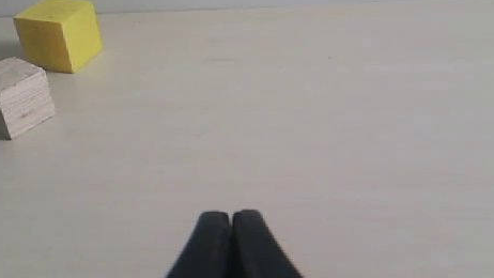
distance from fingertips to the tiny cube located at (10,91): 15.2 in.
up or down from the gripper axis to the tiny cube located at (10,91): Down.
